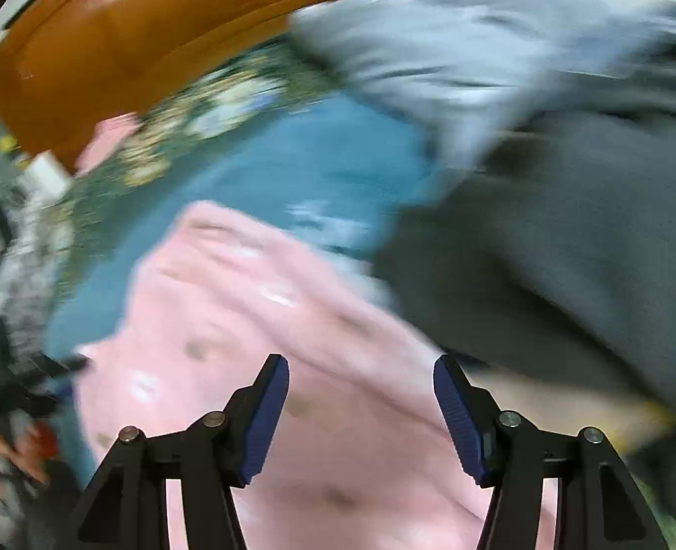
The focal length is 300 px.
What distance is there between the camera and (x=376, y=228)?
0.29 meters

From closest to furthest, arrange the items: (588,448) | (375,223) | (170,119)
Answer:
(588,448), (375,223), (170,119)

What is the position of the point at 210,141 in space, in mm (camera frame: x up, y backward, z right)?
(227, -450, -221)

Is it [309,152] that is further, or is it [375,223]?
[309,152]

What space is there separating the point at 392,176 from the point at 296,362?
219 millimetres

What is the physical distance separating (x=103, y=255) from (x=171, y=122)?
0.36 metres

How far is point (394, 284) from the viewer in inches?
9.96

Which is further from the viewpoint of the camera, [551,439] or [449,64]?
[449,64]

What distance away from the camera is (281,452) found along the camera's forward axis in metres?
0.20

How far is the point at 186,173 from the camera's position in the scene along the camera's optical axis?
419 mm

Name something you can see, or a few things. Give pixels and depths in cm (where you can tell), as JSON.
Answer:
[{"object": "pale blue floral quilt", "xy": [484, 42], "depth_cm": 32.7}, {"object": "brown wooden headboard", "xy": [139, 42]}]

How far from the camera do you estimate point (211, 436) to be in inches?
2.71

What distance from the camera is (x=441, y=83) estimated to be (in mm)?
356

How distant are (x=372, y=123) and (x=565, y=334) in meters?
0.34

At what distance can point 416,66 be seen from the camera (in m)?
0.38

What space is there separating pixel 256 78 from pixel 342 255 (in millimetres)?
528

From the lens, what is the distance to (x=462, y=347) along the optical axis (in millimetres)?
209

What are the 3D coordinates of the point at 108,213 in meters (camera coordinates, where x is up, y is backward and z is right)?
(0.117, -0.442, -0.439)
